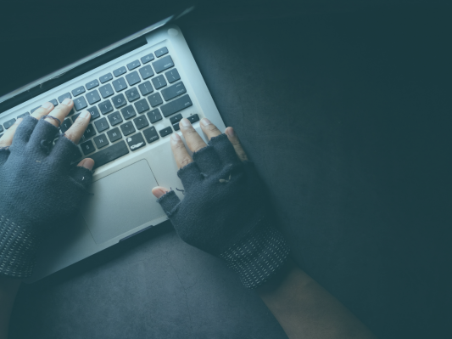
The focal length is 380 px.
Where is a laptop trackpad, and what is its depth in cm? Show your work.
Pixel: (121, 202)
Edges: (91, 232), (152, 173)
Span in the image = sqrt((152 - 91)**2 + (232 - 173)**2) = 85 px
Physical span ~ 11.1 cm
Distance = focal length * physical span / span in the image = 380 * 11.1 / 85 = 49.6 cm
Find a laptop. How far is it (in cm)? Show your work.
Pixel: (111, 138)
Edges: (27, 281), (190, 8)
Span in the image = sqrt((190 - 27)**2 + (281 - 8)**2) = 318 px
Physical span ~ 40.8 cm
Distance = focal length * physical span / span in the image = 380 * 40.8 / 318 = 48.8 cm
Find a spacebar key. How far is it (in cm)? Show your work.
Pixel: (109, 154)
Edges: (94, 161), (127, 146)
Span in the image = sqrt((127 - 94)**2 + (161 - 146)**2) = 36 px
Physical span ~ 4.6 cm
Distance = focal length * physical span / span in the image = 380 * 4.6 / 36 = 48.6 cm
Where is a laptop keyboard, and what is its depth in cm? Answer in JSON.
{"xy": [117, 110], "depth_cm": 48.0}
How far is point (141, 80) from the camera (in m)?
0.478
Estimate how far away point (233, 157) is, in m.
0.493
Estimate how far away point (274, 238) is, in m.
0.495
